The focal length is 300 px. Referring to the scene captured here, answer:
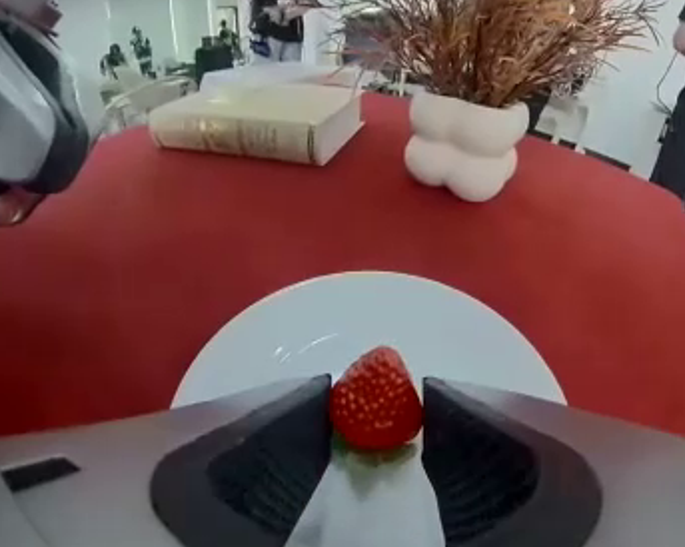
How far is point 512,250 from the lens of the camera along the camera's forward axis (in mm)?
185

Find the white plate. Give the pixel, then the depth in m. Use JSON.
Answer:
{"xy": [262, 336], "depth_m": 0.132}

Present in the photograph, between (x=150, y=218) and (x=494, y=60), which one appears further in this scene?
(x=150, y=218)

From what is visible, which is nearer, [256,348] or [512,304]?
[256,348]

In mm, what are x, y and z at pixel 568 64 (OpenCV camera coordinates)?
(144, -132, 134)

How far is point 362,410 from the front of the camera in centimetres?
10.8

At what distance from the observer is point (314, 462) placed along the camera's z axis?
10.5 centimetres

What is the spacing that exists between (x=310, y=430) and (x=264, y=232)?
13.6 cm

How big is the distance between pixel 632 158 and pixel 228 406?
3.143m

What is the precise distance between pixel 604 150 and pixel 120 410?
3.136m

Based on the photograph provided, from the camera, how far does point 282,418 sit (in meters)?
0.085

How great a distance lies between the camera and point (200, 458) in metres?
0.060

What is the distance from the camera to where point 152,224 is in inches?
8.27

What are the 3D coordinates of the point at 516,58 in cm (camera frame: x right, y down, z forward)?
(10.6, -13.2, 14.0)

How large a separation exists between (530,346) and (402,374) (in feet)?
0.202

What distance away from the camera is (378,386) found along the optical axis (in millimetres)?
109

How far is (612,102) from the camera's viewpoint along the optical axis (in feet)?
5.408

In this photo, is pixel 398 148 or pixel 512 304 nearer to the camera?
pixel 512 304

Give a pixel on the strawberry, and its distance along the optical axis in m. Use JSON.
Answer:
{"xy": [374, 400], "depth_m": 0.108}
